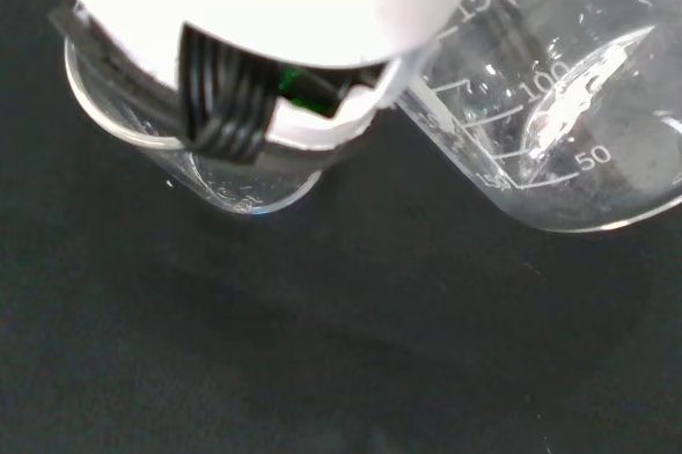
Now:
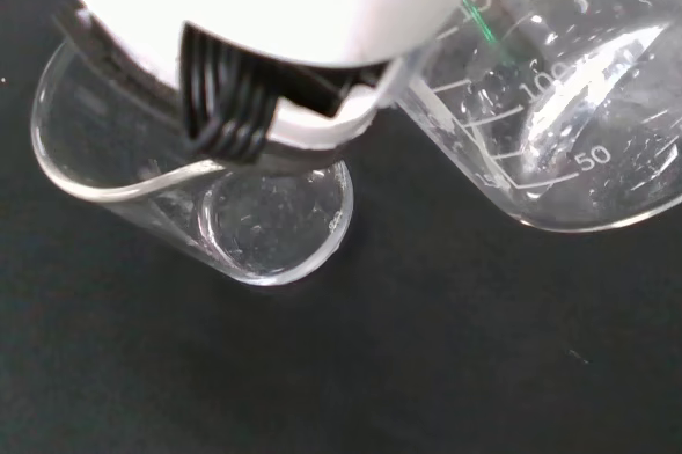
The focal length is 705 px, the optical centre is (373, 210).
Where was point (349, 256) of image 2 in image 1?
[322, 199]
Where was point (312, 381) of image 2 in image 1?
[294, 302]
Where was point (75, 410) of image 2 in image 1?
[64, 335]
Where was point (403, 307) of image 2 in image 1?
[372, 238]
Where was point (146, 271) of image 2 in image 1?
[122, 206]
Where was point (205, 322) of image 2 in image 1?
[188, 253]
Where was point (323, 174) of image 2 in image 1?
hidden
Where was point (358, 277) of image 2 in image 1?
[330, 212]
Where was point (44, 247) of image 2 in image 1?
[6, 181]
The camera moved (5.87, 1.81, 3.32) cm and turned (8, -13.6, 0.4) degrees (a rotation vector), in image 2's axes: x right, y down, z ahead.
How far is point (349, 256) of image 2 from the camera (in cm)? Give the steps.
In image 1: (322, 199)
Lens distortion: small
Corrected for the turn = (322, 199) rotated by (-8, 13.6, -0.4) degrees = (491, 299)
Disparity in x = 491 - 349 = 142 px
Pixels from centre = 491 - 373 = 118 px
Depth = (focal length · move right - pixels from centre · move ahead) / disparity = (705 · 5.87 - 118 · 3.32) / 142 = (4138.35 - 391.76) / 142 = 3746.59 / 142 = 26.4 cm
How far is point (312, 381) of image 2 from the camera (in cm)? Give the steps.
In image 1: (294, 302)
Lens distortion: small
Corrected for the turn = (294, 302) rotated by (-8, 13.6, -0.4) degrees = (464, 405)
Disparity in x = 464 - 312 = 152 px
Pixels from centre = 464 - 373 = 91 px
Depth = (focal length · move right - pixels from centre · move ahead) / disparity = (705 · 5.87 - 91 · 3.32) / 152 = (4138.35 - 302.12) / 152 = 3836.23 / 152 = 25.2 cm
